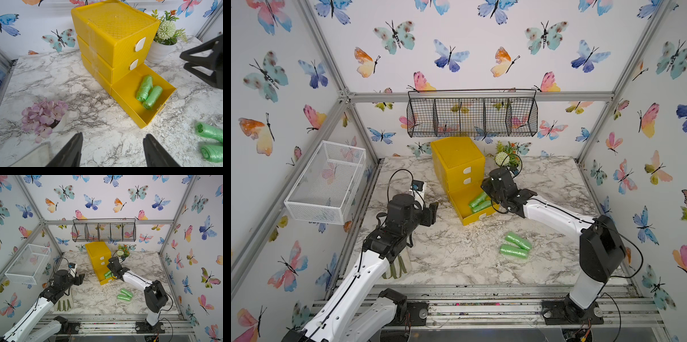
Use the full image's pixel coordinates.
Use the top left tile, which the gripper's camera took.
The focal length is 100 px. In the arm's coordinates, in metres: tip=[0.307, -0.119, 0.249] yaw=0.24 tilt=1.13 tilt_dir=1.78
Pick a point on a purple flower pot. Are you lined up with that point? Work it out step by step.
Purple flower pot: pixel (44, 116)
Spot straight below the gripper: (106, 154)
Gap right in the image ≈ -0.151 m
Gap up in the image ≈ 0.064 m
Image right, in the arm's axes = (cos(yaw), sin(yaw)) = (cos(0.24), sin(0.24)) = (0.971, 0.238)
Image up, in the arm's axes = (-sin(yaw), cos(yaw)) = (-0.238, 0.971)
Move = gap right × image right + gap up × image up = -0.151 × (0.971, 0.238) + 0.064 × (-0.238, 0.971) = (-0.162, 0.026) m
Goal = tip + move = (0.307, -0.119) + (-0.162, 0.026) = (0.145, -0.093) m
Distance to move = √((-0.162)² + 0.026²) = 0.164 m
Lined up (within 0.02 m)? 0.164 ≥ 0.02, so no
